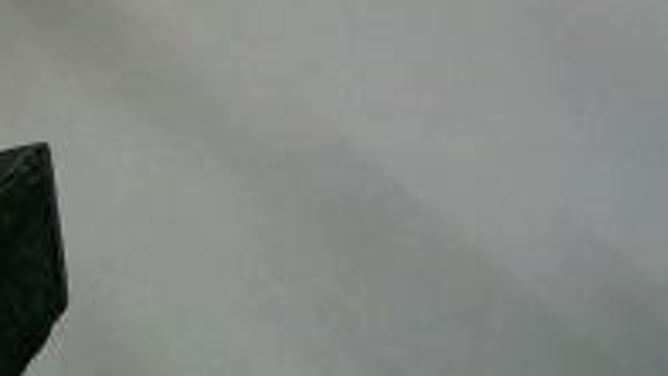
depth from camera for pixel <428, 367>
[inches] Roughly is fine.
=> 5 in
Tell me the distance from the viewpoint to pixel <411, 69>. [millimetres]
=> 157 mm
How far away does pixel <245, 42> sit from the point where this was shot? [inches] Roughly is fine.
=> 7 in
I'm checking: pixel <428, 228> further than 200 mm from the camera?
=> no
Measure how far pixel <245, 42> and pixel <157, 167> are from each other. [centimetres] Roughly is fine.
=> 4 cm
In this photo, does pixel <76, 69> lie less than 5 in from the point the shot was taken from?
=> no
